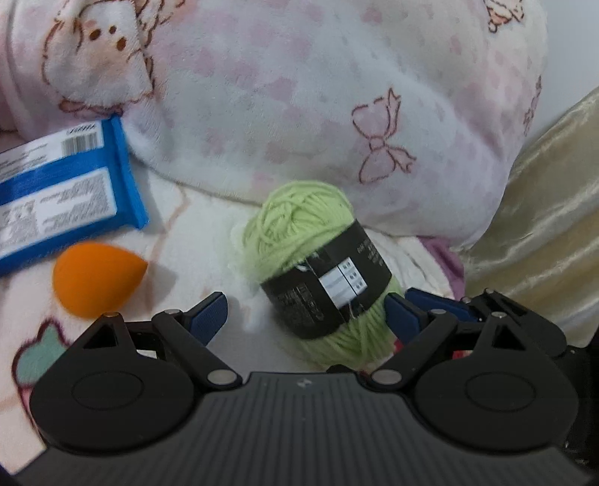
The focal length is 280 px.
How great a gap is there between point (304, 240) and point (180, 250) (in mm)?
81

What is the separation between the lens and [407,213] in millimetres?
256

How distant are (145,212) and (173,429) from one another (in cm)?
13.6

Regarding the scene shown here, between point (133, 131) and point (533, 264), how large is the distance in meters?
0.740

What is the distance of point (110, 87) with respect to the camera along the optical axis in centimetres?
12.6

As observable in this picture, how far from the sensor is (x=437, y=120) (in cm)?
20.3

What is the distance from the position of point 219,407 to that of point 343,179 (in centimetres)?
19.2

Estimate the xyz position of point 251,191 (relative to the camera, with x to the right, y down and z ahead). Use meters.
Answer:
(-0.036, -0.039, 0.204)

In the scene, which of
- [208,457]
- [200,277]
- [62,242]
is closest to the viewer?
[208,457]

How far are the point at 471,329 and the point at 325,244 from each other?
8.7 cm

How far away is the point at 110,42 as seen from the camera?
0.334ft

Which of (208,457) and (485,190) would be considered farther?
(485,190)

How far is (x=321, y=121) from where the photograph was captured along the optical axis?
0.181 meters

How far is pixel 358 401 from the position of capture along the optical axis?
5.5cm

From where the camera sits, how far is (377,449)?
0.135 ft

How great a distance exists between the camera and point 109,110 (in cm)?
14.0

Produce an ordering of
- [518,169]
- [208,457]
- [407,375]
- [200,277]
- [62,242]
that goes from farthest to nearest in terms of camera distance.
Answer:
1. [518,169]
2. [200,277]
3. [62,242]
4. [407,375]
5. [208,457]

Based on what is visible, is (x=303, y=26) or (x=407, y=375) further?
(x=303, y=26)

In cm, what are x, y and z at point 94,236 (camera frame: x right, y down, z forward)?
(-12.1, -0.3, 13.3)

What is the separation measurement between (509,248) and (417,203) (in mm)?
478

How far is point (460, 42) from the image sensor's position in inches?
6.54

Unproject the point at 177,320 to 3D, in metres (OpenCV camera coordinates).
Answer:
(-0.046, 0.029, 0.095)

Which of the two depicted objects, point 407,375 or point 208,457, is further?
point 407,375
